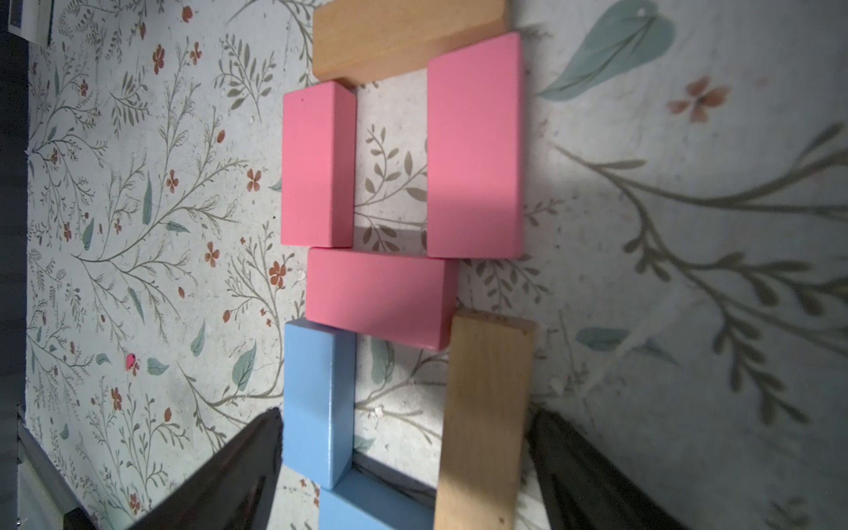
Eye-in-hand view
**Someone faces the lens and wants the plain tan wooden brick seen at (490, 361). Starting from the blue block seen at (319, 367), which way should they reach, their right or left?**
left

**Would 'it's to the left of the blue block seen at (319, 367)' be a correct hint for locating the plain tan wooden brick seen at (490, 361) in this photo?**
no

